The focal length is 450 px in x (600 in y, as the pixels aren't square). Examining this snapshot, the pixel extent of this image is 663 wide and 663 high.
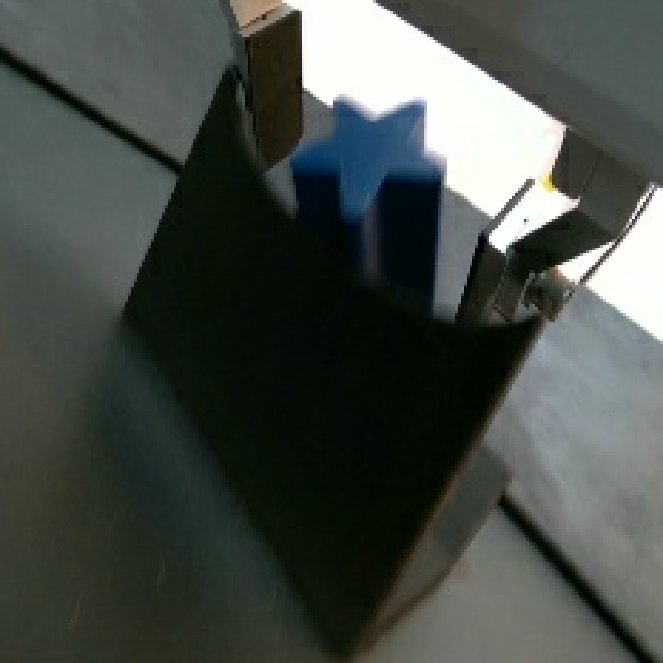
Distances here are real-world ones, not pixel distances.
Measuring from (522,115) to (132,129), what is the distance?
45.1 centimetres

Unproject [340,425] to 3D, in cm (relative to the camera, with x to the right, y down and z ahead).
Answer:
(0.2, 1.8, 11.3)

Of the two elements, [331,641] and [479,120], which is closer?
[331,641]

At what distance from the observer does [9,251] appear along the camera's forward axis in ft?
0.46

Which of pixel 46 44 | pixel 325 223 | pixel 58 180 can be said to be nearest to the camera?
pixel 325 223

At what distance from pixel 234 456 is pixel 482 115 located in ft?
1.82

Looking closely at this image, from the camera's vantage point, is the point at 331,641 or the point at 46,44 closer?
the point at 331,641

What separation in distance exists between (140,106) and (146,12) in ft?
0.23

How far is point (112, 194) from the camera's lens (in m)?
0.25

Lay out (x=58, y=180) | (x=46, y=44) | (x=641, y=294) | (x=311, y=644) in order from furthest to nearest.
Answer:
(x=641, y=294)
(x=46, y=44)
(x=58, y=180)
(x=311, y=644)

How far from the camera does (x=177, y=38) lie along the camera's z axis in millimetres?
440

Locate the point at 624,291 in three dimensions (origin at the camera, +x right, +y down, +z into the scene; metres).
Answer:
(0.318, -0.032, 0.477)

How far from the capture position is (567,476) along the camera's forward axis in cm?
30.4

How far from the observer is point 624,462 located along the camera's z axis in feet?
1.02

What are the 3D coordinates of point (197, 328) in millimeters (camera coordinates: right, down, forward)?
(-43, -1, 143)

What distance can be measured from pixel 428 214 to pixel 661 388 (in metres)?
0.33

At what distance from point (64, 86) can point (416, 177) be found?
338mm

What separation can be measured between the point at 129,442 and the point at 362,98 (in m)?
0.64

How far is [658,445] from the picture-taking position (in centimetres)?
31.8

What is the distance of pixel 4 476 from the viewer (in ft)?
0.27

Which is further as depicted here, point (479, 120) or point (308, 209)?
point (479, 120)

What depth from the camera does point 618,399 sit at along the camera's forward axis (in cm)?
33.9

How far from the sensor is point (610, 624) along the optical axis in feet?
0.85
